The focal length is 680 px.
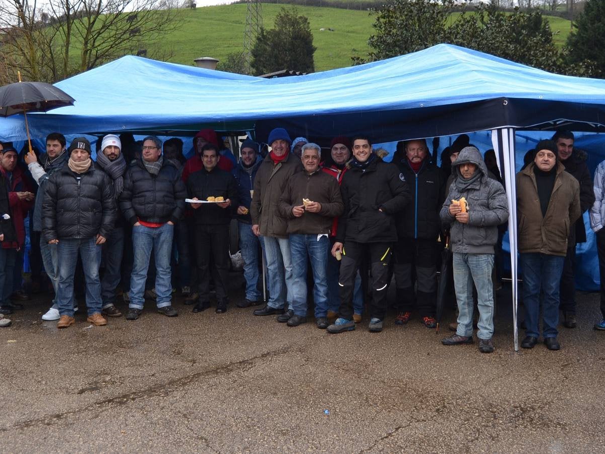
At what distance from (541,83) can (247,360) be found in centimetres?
385

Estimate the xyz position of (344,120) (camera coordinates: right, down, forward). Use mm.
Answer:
(474, -1215, 7716)

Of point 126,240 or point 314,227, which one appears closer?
point 314,227

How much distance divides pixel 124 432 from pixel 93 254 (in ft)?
9.54

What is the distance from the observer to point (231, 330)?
653 cm

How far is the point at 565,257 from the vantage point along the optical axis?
20.4 feet

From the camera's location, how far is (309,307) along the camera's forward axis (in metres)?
7.48

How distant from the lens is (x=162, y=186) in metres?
6.92

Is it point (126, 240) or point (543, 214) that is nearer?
point (543, 214)

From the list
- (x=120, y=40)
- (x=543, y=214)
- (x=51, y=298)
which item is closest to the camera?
(x=543, y=214)

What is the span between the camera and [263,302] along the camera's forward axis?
7652 millimetres

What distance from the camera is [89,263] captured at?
6699 millimetres

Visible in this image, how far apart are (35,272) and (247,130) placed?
10.4 feet

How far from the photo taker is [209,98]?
26.5 ft

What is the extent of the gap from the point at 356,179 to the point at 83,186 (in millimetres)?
2601

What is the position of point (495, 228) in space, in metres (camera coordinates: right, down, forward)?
(1.62, 0.01, 5.68)

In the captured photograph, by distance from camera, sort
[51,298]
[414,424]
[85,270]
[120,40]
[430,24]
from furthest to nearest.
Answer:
[120,40] > [430,24] > [51,298] > [85,270] > [414,424]

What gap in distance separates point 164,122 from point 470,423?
4.43 metres

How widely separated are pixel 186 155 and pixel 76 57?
1654 centimetres

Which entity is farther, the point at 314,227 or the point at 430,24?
the point at 430,24

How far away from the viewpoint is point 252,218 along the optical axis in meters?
7.07

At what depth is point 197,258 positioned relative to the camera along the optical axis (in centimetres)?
734

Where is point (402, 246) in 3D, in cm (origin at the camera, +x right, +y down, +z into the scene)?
(97, 19, 660)
